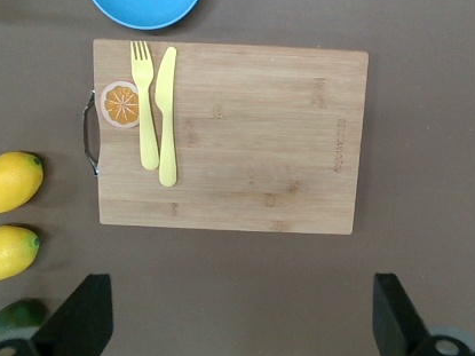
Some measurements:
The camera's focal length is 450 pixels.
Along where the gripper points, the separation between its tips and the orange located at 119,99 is 15 in.
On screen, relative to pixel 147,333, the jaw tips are higher.
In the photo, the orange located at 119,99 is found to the left of the gripper.
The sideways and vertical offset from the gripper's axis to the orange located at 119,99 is 7 in left and 2 in up.
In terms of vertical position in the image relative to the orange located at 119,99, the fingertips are further down.
